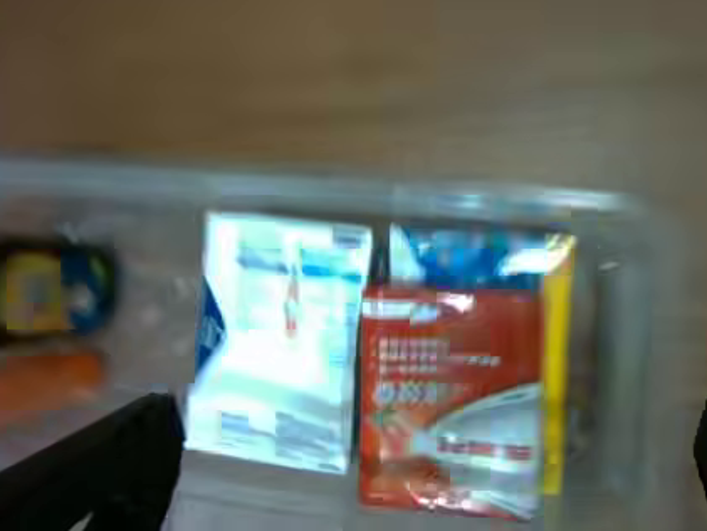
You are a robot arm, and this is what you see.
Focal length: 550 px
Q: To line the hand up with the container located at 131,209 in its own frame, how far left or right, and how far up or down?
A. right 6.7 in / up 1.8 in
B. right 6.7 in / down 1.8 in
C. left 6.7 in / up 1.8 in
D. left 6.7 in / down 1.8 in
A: D.
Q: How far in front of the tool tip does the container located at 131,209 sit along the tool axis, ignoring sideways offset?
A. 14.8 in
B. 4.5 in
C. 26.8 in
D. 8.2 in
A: D.
